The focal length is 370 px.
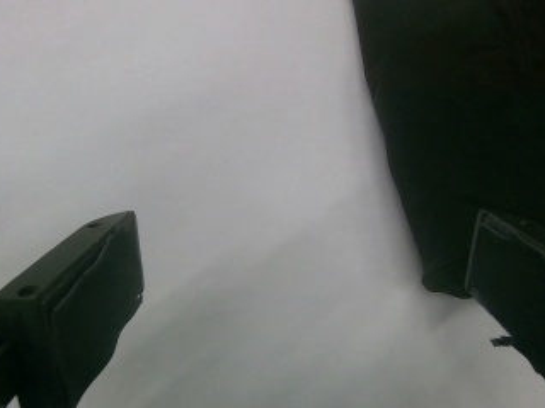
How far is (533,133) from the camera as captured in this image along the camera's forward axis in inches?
6.43

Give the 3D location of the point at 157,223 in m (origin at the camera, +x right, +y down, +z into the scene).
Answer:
(-0.044, 0.008, 0.141)

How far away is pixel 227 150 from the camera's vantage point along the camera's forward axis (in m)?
0.160

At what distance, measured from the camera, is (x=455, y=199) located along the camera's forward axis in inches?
5.21

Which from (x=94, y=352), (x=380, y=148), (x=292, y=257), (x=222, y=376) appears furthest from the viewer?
(x=380, y=148)

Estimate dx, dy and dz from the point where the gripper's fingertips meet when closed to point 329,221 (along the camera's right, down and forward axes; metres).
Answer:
(0.015, 0.000, 0.035)

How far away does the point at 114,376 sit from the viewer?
11.6 centimetres

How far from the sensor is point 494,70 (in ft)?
0.596

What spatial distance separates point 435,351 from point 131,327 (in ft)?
0.344

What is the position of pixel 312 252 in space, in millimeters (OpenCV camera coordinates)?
(15, 19, 142)

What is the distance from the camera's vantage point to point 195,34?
190 mm

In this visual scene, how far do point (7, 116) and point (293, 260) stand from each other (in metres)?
0.137

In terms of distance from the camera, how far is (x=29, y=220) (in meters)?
0.137

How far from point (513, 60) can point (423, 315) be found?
14.0cm

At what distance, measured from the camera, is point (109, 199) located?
0.471 feet

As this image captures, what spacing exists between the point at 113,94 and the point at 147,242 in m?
0.076

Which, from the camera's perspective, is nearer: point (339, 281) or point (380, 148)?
point (339, 281)

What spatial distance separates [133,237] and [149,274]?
46mm

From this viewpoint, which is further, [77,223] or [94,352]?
[77,223]

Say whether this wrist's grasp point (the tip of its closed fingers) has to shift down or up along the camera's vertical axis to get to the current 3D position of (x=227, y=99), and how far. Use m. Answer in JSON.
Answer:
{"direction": "up", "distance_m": 0.057}

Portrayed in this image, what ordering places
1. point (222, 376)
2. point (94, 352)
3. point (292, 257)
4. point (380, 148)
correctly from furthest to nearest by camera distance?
point (380, 148) → point (292, 257) → point (222, 376) → point (94, 352)

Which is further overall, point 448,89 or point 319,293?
point 448,89

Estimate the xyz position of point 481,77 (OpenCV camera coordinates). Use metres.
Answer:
(0.100, -0.061, 0.177)

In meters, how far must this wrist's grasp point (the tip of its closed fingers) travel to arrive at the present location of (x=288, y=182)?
0.045

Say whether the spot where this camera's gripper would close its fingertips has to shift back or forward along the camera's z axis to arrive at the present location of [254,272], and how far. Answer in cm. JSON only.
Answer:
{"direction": "forward", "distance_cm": 2.3}

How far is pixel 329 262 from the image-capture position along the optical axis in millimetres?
141
